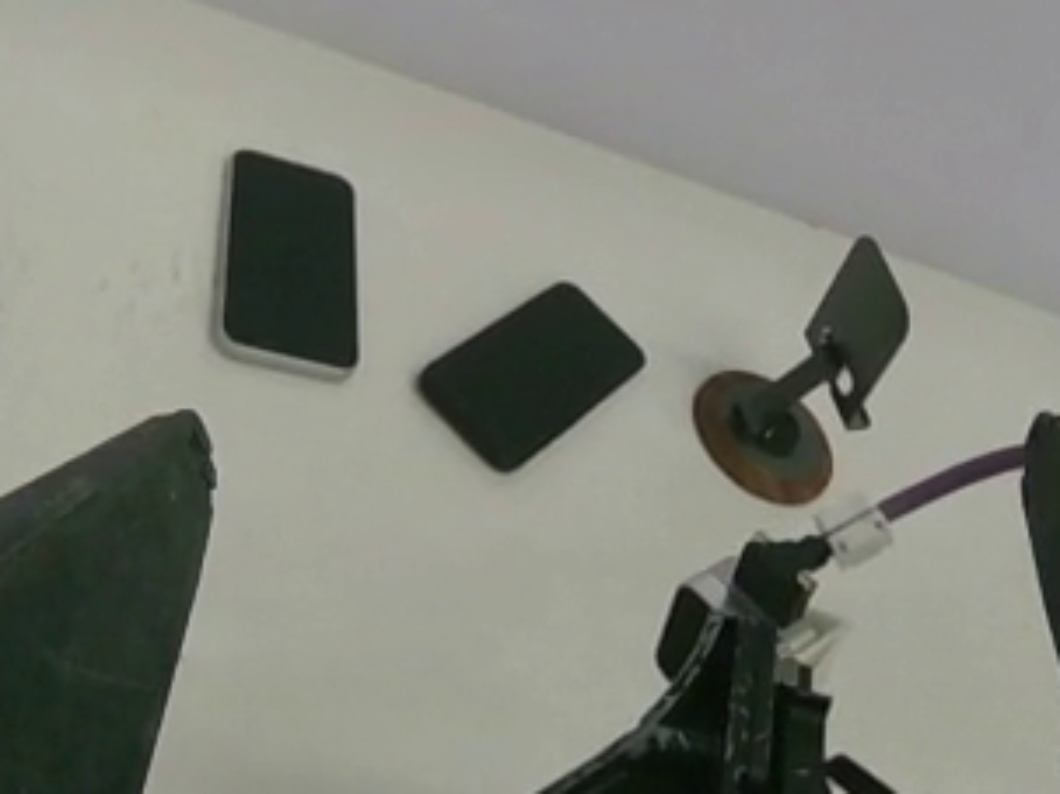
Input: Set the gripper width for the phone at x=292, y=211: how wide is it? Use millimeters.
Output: approx. 69mm
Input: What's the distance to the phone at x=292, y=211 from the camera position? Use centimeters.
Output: approx. 73.2cm
